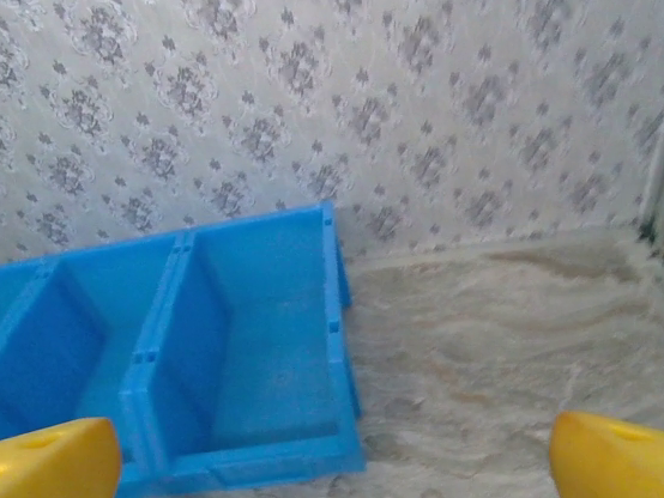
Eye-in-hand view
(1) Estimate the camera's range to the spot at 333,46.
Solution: approximately 44.1cm
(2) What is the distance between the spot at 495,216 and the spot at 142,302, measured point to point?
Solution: approximately 41.9cm
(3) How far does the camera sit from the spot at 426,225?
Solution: approximately 56.0cm
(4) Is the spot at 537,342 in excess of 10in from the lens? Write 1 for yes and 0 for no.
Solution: 1
